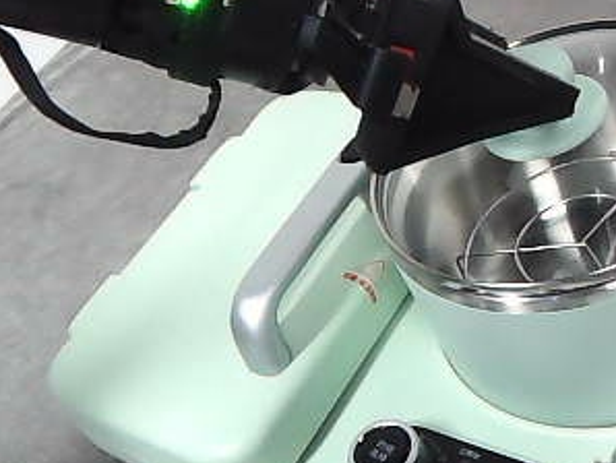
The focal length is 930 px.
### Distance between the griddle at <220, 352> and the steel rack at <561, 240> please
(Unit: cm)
17.3 centimeters

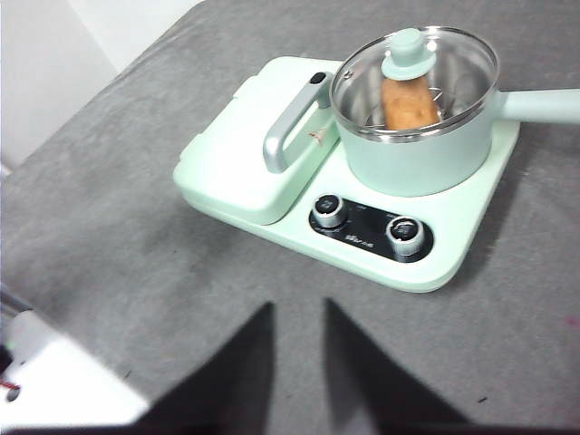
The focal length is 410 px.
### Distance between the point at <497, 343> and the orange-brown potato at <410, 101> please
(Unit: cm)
23.3 centimeters

